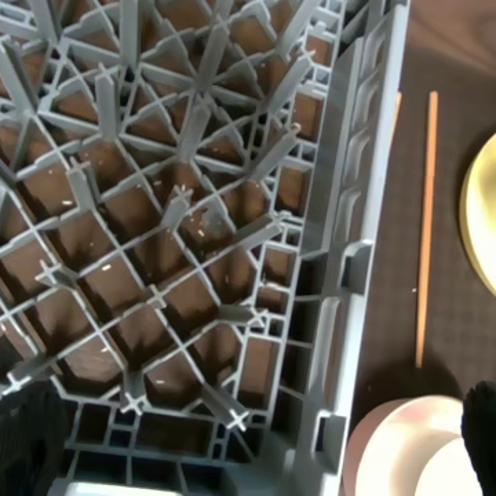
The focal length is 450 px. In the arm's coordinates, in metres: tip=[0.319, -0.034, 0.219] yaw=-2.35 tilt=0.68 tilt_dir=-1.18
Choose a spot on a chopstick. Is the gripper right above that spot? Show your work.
Chopstick: at (434, 95)
Where the gripper would land: (158, 348)
Gap right in the image ~ 0.230 m
Gap up in the image ~ 0.218 m
Image right, in the arm's axes = (cos(yaw), sin(yaw)) = (cos(-2.35), sin(-2.35)) = (-0.703, -0.711)
Image up, in the arm's axes = (-sin(yaw), cos(yaw)) = (0.711, -0.703)
Move = gap right * image right + gap up * image up = 0.230 * (-0.703, -0.711) + 0.218 * (0.711, -0.703) = (-0.007, -0.317) m
Goal = tip + move = (0.319, -0.034) + (-0.007, -0.317) = (0.312, -0.351) m
Distance to move = sqrt((-0.007)**2 + (-0.317)**2) = 0.317 m
Lined up (within 0.02 m)? 0.317 >= 0.02, so no
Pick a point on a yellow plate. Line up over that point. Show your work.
Yellow plate: at (485, 177)
Where the gripper would land: (158, 348)
Gap right in the image ~ 0.276 m
Gap up in the image ~ 0.146 m
Image right, in the arm's axes = (cos(yaw), sin(yaw)) = (cos(-2.35), sin(-2.35)) = (-0.703, -0.711)
Image up, in the arm's axes = (-sin(yaw), cos(yaw)) = (0.711, -0.703)
Move = gap right * image right + gap up * image up = 0.276 * (-0.703, -0.711) + 0.146 * (0.711, -0.703) = (-0.090, -0.299) m
Goal = tip + move = (0.319, -0.034) + (-0.090, -0.299) = (0.229, -0.333) m
Distance to move = sqrt((-0.090)**2 + (-0.299)**2) = 0.312 m
Lined up already (within 0.02 m)? 0.312 >= 0.02, so no
